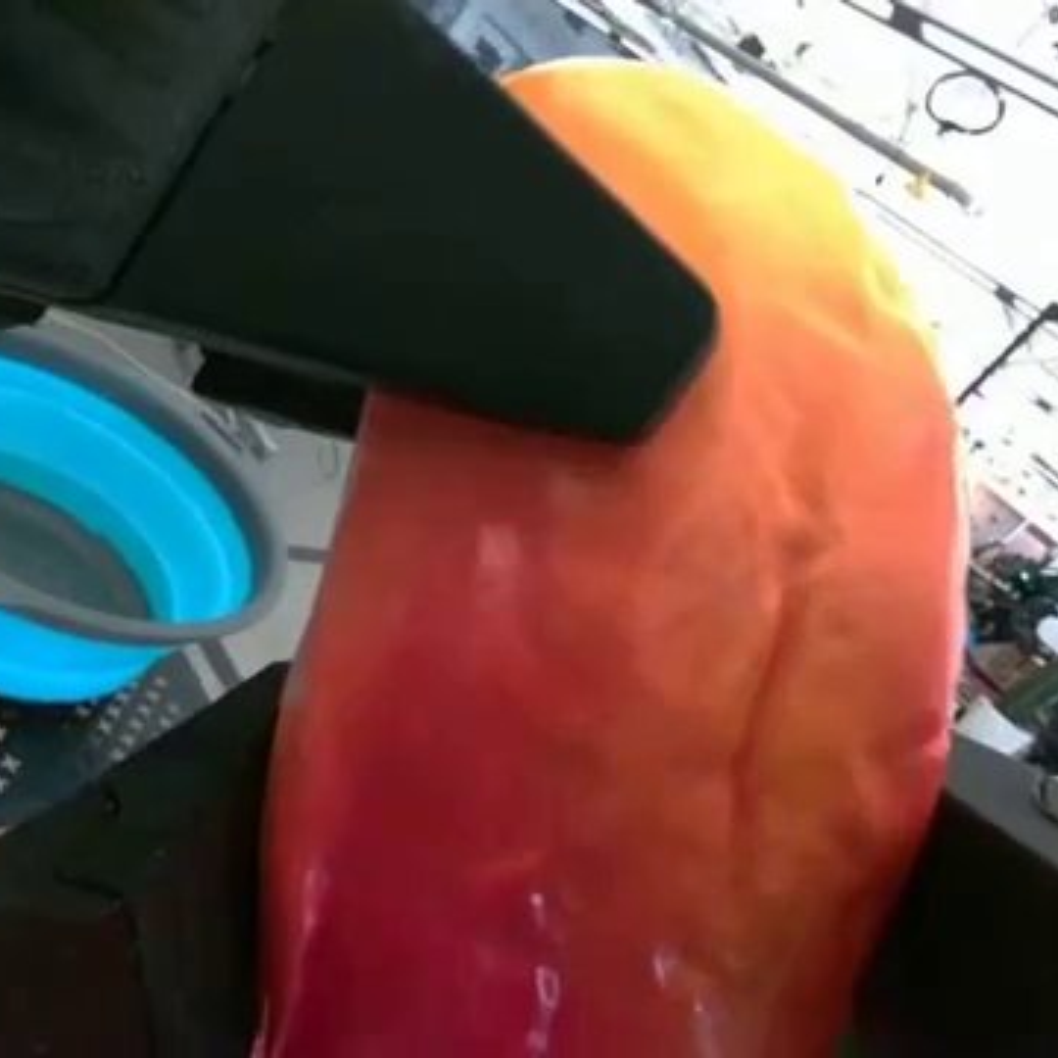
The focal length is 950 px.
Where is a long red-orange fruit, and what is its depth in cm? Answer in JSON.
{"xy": [609, 765], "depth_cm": 6.7}
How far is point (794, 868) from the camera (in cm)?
6.9
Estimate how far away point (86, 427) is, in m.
0.458
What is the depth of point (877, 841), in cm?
6.9
